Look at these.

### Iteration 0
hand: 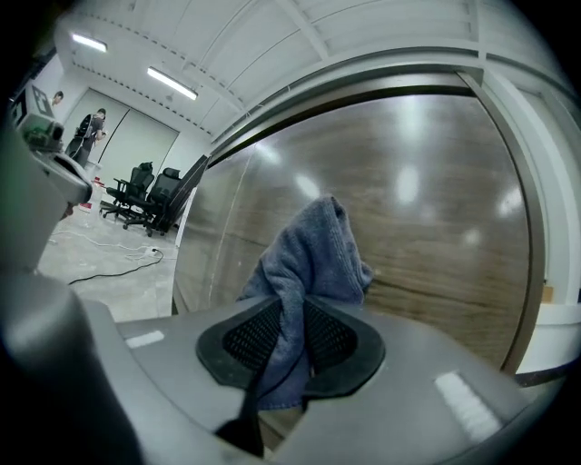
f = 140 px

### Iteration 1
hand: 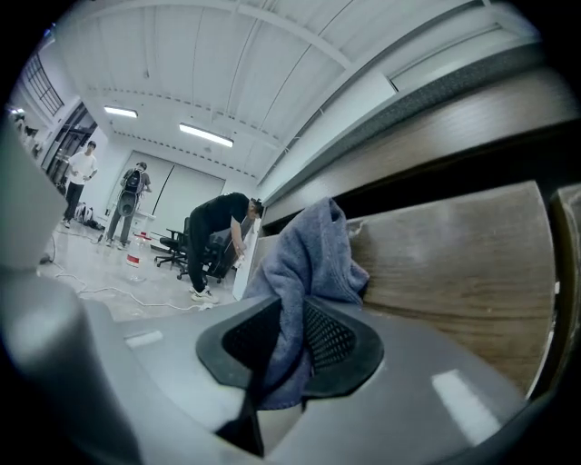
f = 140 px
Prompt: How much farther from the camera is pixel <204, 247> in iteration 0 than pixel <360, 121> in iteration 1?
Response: 0.182 m

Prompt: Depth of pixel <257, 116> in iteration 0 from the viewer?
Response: about 0.273 m

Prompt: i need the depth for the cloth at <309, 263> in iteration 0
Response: about 0.104 m

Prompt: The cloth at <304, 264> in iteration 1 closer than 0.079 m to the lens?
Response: no

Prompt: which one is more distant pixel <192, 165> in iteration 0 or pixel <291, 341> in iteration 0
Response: pixel <192, 165> in iteration 0

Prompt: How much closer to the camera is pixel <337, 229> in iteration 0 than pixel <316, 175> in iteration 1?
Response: 0.062 m

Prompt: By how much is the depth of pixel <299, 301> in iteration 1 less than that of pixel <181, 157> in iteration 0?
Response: 2.448 m

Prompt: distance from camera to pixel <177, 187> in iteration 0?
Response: about 1.796 m

